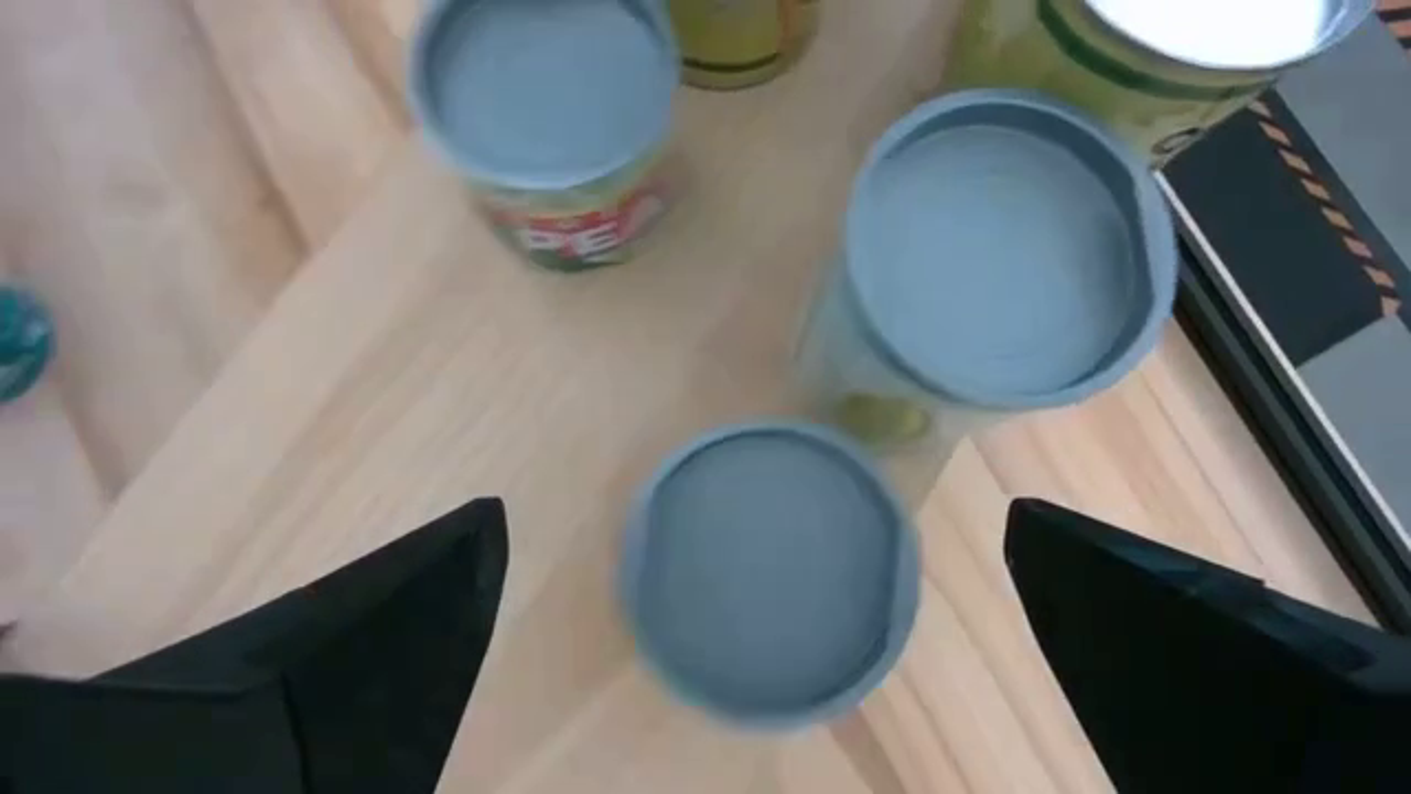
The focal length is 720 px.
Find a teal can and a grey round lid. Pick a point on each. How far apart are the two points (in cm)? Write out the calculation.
Teal can: pixel (36, 338), depth ≈ 35.0 cm
Grey round lid: pixel (772, 574), depth ≈ 15.6 cm
Offset across the image ≈ 35.1 cm
Depth offset = 35.0 - 15.6 = 19.4 cm
Total distance = sqrt(offset across the image^2 + depth offset^2) = sqrt(35.1^2 + 19.4^2) = 40.1 cm
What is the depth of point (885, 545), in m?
0.156
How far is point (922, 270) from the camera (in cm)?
14.0
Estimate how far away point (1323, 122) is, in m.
1.346
